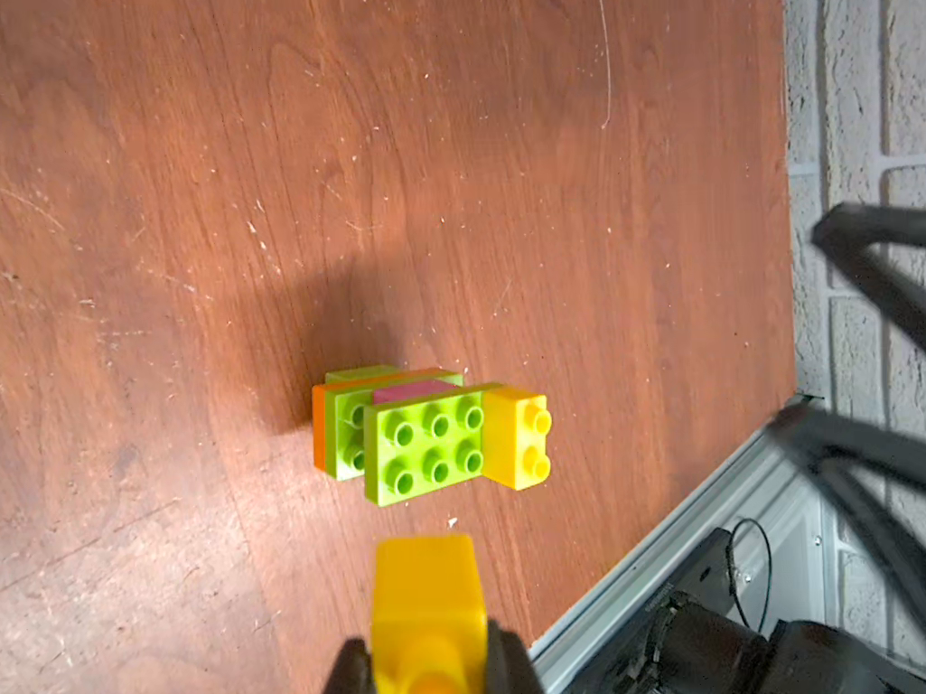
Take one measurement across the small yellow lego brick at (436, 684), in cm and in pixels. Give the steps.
Physical span: about 1.3 cm
Edge pixels: (376, 684), (483, 684)
Span in the image = 483 - 376 = 107 px
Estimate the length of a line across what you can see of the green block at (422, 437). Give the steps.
Physical span: about 3.2 cm
Edge pixels: (415, 400), (432, 490)
Span in the image = sqrt((432 - 415)^2 + (490 - 400)^2) = 92 px
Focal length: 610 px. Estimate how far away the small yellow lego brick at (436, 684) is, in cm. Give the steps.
Distance from the camera = focal length * physical span / span in the image = 610 * 1.3 / 107 = 7.4 cm
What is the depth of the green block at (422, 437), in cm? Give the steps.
Distance from the camera = focal length * physical span / span in the image = 610 * 3.2 / 92 = 21.2 cm
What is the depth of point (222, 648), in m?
0.25
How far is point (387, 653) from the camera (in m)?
0.08
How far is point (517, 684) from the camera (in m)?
0.07
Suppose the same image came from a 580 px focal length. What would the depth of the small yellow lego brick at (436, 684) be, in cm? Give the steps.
Distance from the camera = focal length * physical span / span in the image = 580 * 1.3 / 107 = 7.0 cm
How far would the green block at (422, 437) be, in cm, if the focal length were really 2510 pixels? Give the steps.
Distance from the camera = focal length * physical span / span in the image = 2510 * 3.2 / 92 = 87.3 cm
